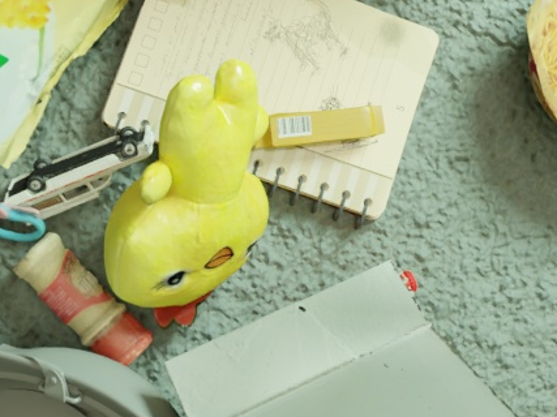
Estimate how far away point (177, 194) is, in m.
0.778
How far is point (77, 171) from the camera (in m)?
0.837
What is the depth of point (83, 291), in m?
0.836
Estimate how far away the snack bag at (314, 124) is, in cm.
88.4
